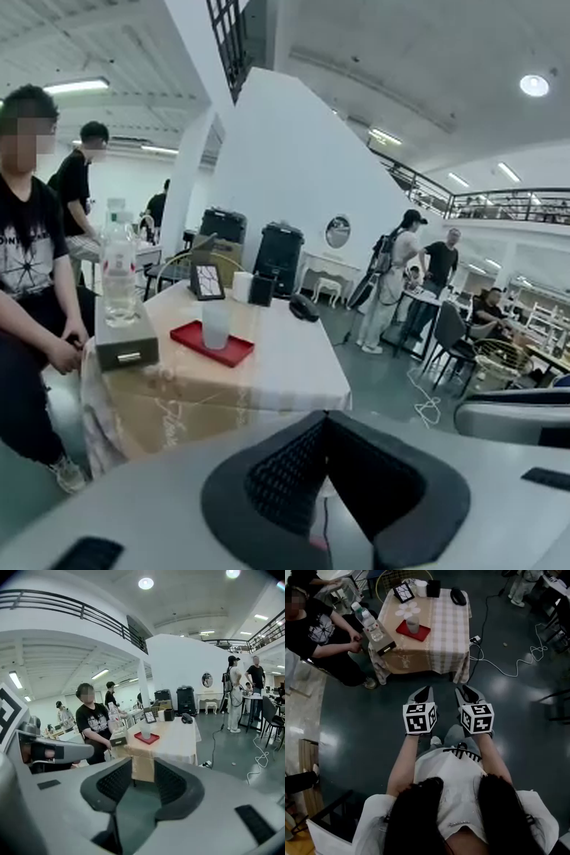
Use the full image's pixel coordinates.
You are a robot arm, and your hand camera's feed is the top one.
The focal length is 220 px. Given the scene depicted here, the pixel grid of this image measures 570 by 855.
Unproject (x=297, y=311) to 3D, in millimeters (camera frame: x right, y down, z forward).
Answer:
(46, 102, 826)

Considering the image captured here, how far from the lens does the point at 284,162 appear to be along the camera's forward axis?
9.227 ft

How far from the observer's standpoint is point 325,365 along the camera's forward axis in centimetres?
51.9

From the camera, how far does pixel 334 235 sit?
10.142 ft

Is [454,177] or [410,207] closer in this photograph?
[410,207]

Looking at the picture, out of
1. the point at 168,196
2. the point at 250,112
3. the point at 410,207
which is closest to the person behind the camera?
the point at 168,196

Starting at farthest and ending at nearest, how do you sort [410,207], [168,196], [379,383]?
[410,207] → [168,196] → [379,383]

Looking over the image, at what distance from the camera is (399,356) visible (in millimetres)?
1916

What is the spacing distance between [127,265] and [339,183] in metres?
3.121

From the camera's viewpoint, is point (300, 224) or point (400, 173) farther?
point (400, 173)

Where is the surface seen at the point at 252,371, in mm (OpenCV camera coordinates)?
(-74, 184, 450)

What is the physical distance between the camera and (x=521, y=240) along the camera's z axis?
7.864 ft

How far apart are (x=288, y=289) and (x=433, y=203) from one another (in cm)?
396.5

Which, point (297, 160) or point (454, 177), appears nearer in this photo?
point (297, 160)

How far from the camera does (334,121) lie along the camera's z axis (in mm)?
2714

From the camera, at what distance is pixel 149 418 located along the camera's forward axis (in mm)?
401

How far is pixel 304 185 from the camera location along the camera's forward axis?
9.526 ft

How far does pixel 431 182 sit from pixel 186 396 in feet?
18.145

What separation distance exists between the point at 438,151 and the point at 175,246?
226.55 inches

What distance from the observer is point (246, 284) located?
0.797 meters

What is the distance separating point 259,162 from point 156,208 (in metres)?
1.469

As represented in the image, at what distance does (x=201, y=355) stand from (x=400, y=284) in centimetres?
183.9

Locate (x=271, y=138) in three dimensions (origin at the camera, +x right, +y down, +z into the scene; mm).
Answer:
(-234, -1978, 2727)
